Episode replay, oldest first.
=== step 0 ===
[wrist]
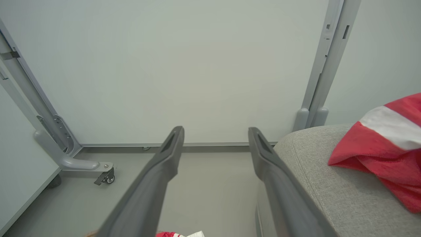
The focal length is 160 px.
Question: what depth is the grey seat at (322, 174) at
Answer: I'd say 23.9cm.

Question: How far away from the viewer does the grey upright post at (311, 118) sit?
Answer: Around 60.1cm.

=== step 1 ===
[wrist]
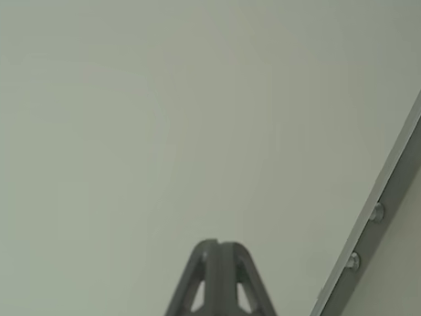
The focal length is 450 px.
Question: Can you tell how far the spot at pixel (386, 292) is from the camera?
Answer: Somewhere near 77.1cm.

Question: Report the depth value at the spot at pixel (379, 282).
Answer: The spot at pixel (379, 282) sits about 79.7cm away.

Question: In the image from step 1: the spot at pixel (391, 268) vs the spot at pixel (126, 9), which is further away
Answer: I'd go with the spot at pixel (391, 268).

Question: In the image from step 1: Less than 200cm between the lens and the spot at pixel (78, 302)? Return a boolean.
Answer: True

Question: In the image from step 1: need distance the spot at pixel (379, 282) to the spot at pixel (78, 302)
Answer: My estimate is 54.6cm.

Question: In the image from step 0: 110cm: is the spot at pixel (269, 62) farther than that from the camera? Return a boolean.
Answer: False

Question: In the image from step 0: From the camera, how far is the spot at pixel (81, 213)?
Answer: 55.1cm.

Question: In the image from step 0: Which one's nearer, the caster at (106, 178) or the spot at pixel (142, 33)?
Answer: The spot at pixel (142, 33), it seems.

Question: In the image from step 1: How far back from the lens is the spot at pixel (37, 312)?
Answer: It's roughly 76.3cm from the lens.

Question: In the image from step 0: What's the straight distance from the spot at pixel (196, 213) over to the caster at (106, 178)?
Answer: Around 37.4cm, point to point.

